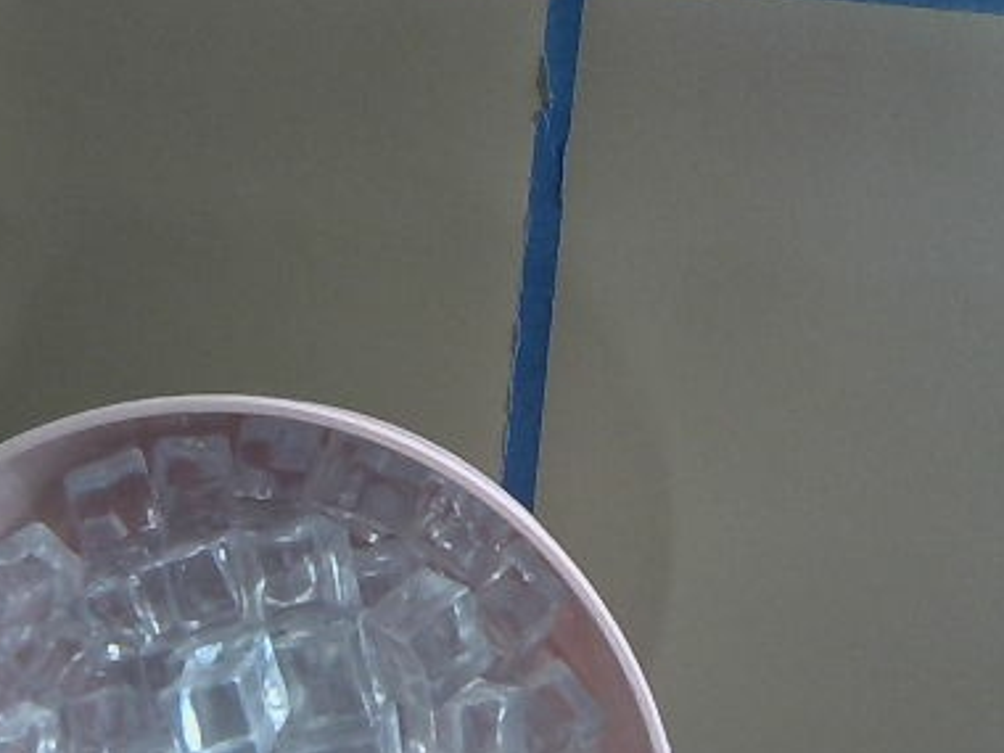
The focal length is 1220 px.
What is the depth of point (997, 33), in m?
0.351
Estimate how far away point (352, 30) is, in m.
0.356
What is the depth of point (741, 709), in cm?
35.9
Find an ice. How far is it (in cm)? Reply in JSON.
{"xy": [305, 569], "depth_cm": 30.1}
